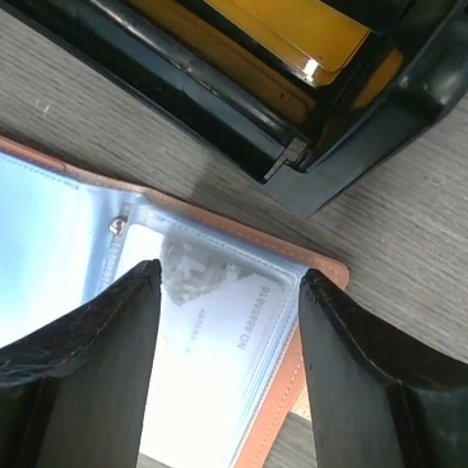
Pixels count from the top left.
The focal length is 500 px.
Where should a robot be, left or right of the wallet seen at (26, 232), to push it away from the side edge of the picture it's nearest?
left
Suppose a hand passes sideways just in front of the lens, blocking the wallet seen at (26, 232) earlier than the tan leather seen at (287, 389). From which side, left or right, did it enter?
left
